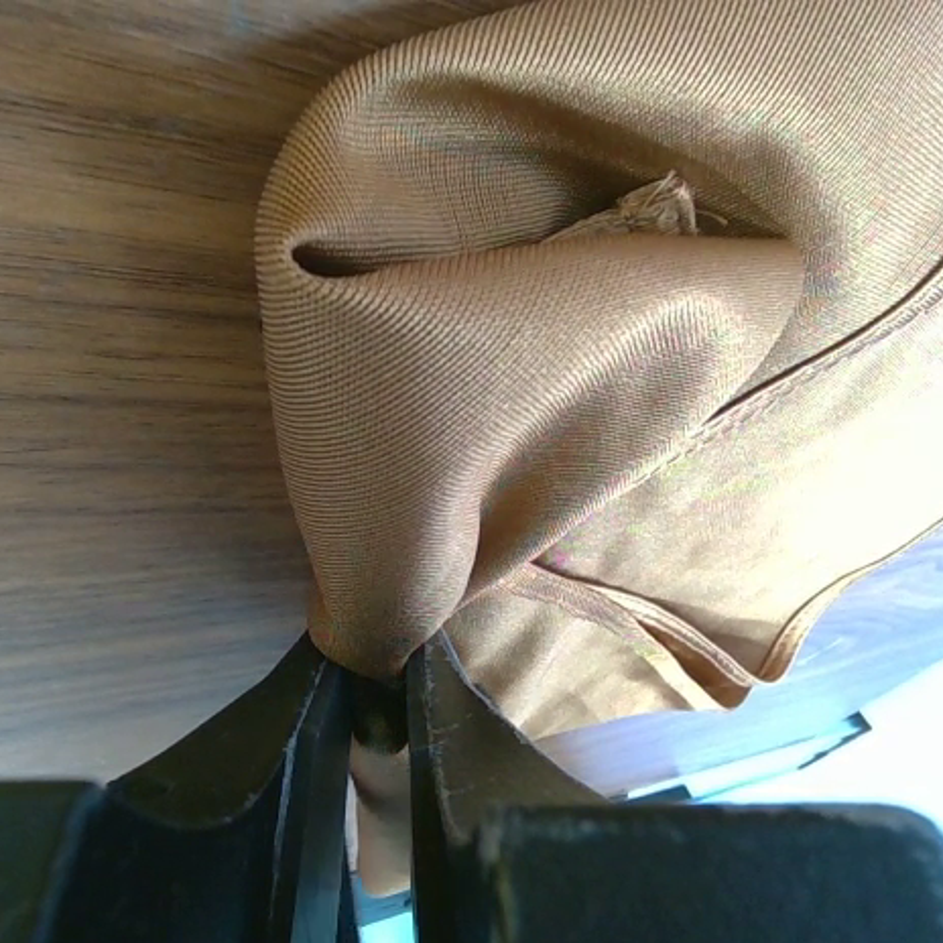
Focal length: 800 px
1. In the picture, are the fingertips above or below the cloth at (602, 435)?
In the picture, the fingertips are below the cloth at (602, 435).
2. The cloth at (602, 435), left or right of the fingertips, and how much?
It comes to 33 millimetres right.
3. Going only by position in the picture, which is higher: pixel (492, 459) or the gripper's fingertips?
Pixel (492, 459) is higher in the picture.
